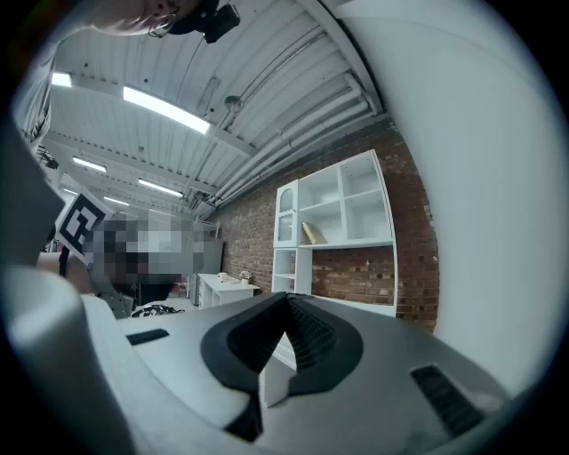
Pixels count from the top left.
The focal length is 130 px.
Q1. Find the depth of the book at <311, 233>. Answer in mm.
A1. 1091 mm

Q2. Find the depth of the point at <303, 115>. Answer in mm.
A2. 1431 mm

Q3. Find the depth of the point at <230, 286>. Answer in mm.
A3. 1651 mm

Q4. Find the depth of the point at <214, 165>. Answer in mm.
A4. 2516 mm

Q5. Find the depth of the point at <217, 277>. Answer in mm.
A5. 2110 mm

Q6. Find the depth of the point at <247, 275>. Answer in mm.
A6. 1890 mm

